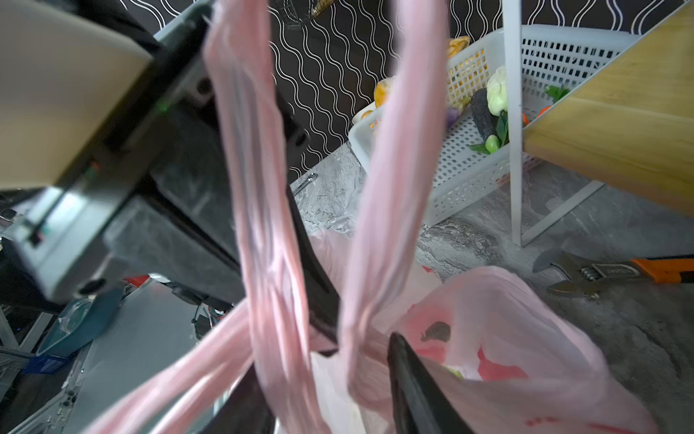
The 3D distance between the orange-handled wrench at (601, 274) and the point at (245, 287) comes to 35.7 centimeters.
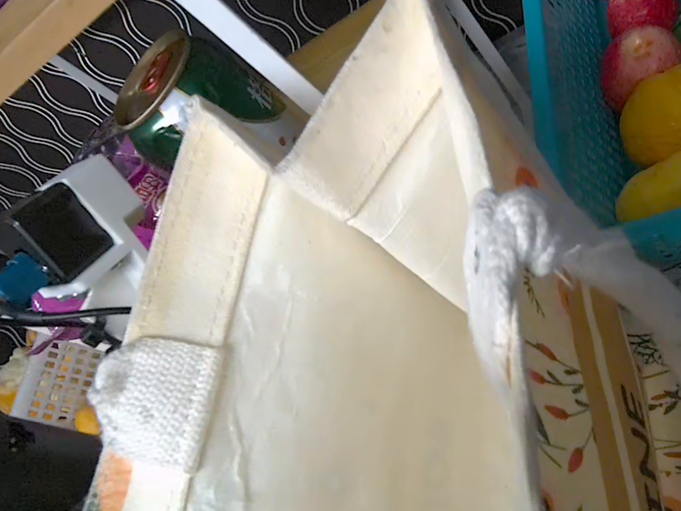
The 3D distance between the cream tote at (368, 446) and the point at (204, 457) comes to 7.0 centimeters.
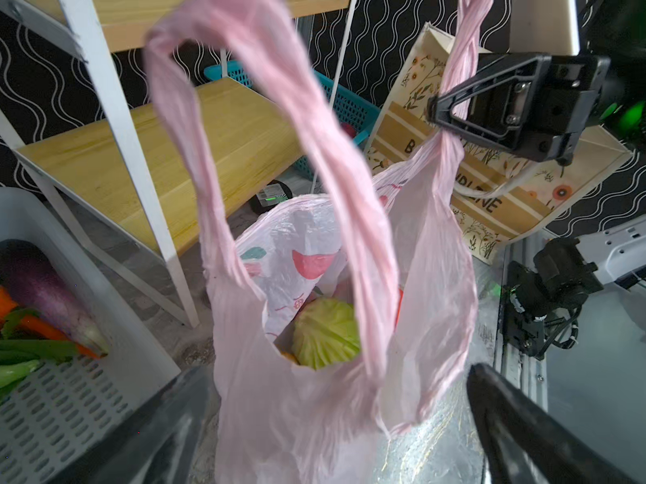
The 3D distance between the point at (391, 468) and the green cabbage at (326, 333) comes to 17.3 centimeters.
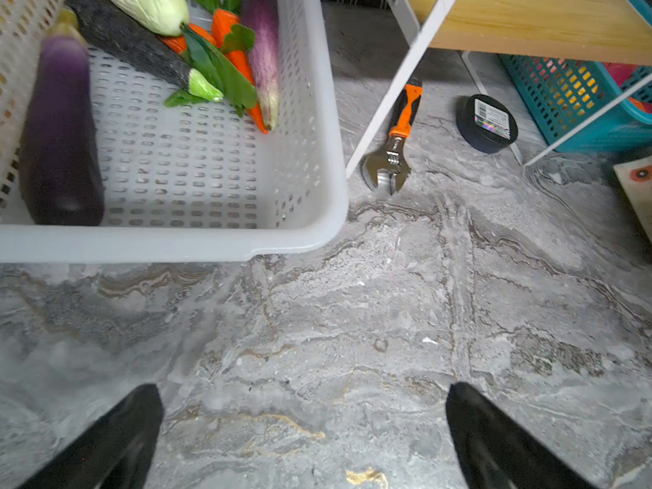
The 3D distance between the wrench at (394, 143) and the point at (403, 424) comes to 27.4 centimeters.
